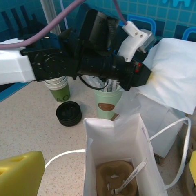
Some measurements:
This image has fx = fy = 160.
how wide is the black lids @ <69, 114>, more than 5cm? Yes
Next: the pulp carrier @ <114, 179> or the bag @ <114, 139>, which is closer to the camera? The bag sits closer.
